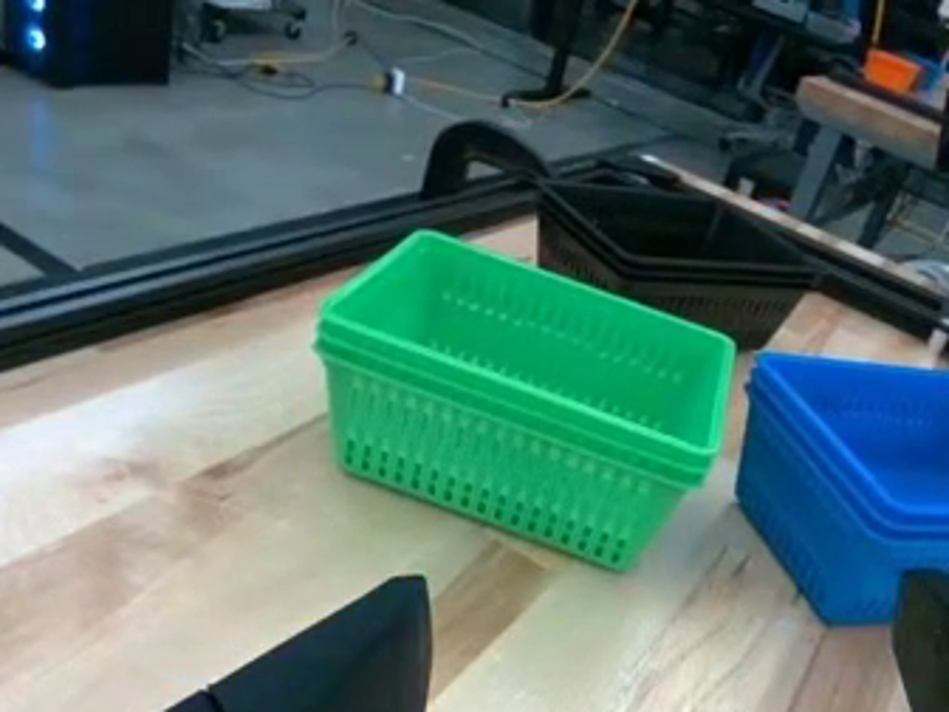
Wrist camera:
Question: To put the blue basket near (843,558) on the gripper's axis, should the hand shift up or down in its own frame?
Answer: down

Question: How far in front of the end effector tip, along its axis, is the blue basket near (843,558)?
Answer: 23.2 cm

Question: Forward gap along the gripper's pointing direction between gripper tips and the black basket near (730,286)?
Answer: 44.0 cm

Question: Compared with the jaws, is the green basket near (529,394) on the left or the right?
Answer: left

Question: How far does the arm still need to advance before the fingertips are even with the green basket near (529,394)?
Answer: 21.5 cm

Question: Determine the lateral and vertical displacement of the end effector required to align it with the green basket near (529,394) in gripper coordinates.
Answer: left 2.8 cm, down 3.4 cm

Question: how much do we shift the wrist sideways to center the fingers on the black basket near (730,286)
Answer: right 7.6 cm

